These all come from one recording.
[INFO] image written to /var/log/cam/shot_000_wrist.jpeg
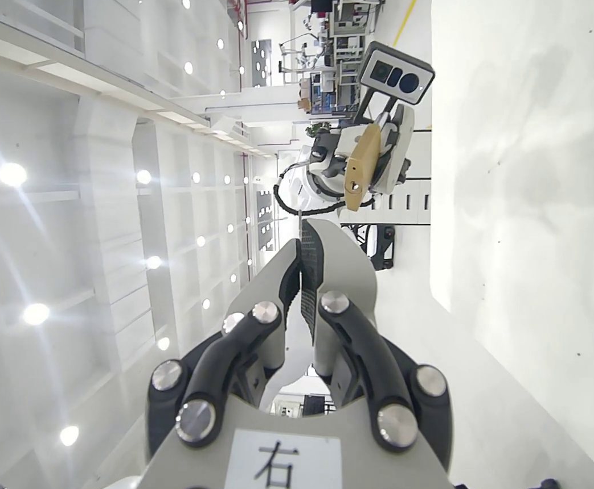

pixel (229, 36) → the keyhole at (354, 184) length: 6.75 m
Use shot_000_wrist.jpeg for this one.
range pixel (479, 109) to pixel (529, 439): 1.56 m
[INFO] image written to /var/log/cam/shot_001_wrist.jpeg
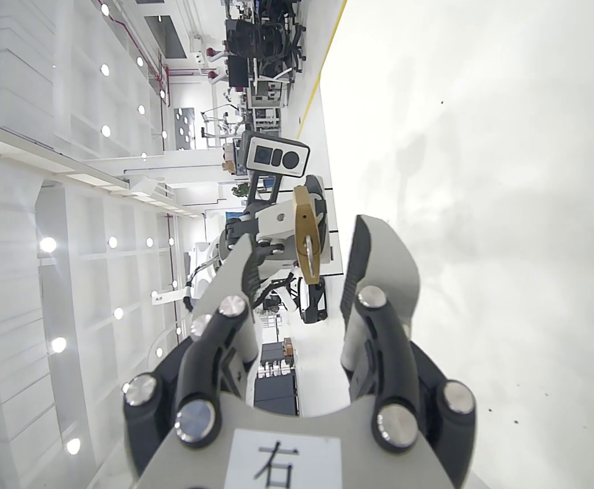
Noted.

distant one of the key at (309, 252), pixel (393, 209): pixel (393, 209)
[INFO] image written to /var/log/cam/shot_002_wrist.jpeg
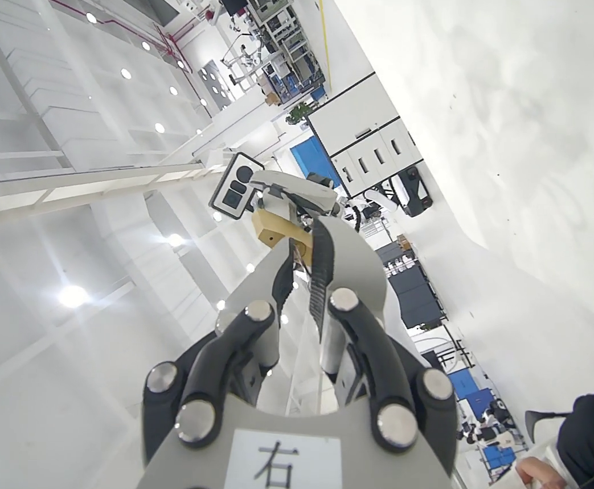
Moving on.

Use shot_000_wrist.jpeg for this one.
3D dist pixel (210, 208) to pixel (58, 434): 3.93 m
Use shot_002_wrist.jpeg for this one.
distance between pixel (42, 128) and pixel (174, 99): 2.61 m
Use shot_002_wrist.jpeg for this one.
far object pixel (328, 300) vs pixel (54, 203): pixel (54, 203)
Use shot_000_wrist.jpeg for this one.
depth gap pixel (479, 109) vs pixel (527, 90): 0.09 m
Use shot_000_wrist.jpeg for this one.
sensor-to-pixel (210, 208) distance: 5.28 m
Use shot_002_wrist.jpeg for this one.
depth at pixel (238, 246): 5.33 m
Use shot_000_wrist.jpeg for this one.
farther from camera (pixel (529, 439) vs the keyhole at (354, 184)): pixel (529, 439)
